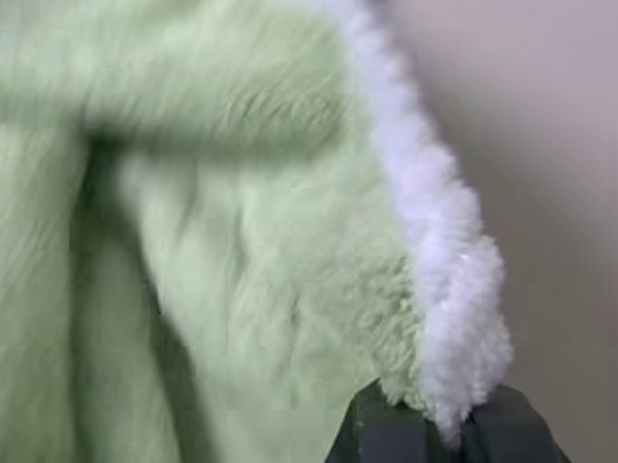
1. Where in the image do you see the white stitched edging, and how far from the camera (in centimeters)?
(450, 305), 8.3 cm
